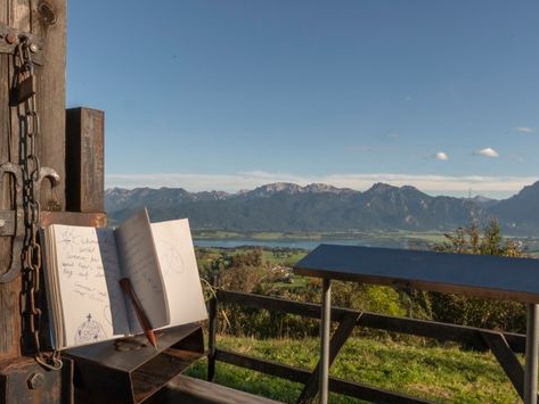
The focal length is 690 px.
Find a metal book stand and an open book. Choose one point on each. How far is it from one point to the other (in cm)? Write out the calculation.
Metal book stand: pixel (136, 363), depth ~ 110.3 cm
Open book: pixel (111, 263), depth ~ 116.1 cm
Gap in the image plane ~ 16.6 cm
Depth gap = 116.1 - 110.3 = 5.8 cm
Distance = sqrt(gap in the image plane**2 + depth gap**2) = sqrt(16.6**2 + 5.8**2) = 17.6 cm
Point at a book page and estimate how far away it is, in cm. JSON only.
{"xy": [141, 270], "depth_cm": 115.8}
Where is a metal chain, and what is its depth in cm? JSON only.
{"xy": [31, 206], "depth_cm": 110.1}
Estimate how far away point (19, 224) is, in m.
1.092
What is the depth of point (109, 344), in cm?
117.4
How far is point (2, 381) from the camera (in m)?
1.067
